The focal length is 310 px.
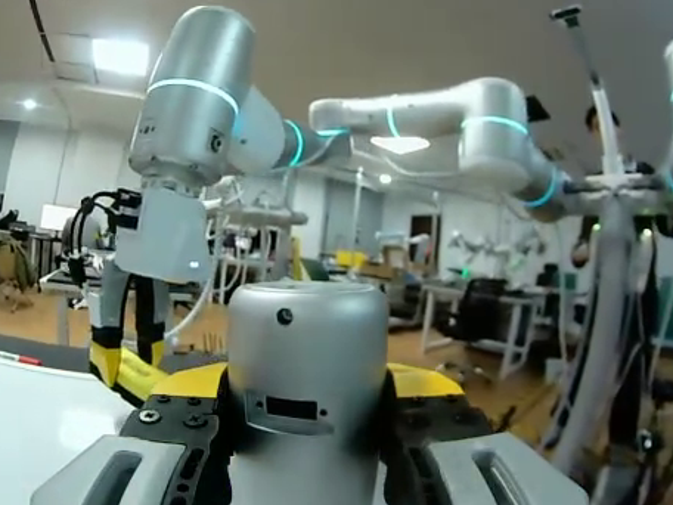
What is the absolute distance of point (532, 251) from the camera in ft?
9.373

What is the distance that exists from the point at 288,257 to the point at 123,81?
9.175 feet

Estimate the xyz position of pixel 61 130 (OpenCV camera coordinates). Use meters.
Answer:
(-4.232, -1.825, 3.143)

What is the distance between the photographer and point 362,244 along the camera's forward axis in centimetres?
507.9

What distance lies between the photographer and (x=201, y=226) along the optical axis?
247mm

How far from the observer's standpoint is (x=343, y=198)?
16.352ft

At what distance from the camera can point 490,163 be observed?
447 millimetres

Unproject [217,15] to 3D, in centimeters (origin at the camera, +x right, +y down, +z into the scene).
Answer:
(-11.4, -23.4, 22.7)

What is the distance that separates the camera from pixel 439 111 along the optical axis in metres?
0.497

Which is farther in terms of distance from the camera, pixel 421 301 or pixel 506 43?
pixel 421 301

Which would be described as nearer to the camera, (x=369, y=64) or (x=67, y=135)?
(x=369, y=64)

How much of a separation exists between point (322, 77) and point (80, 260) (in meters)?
2.957

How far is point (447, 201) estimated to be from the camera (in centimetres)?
497.0

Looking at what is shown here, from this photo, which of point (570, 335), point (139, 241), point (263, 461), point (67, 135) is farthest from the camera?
point (67, 135)

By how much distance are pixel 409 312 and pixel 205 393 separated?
4495 millimetres

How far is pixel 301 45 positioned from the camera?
214.7cm

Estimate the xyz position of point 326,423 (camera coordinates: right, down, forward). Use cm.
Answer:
(-0.2, 4.5, 7.4)

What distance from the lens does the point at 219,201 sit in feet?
4.211

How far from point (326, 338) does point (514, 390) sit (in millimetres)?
2720

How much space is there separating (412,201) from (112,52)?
4.881m

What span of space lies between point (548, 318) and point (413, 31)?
139.76 inches

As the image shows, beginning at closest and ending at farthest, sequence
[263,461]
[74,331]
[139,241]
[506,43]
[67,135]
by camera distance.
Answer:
[263,461]
[139,241]
[506,43]
[74,331]
[67,135]

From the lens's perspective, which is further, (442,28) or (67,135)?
(67,135)
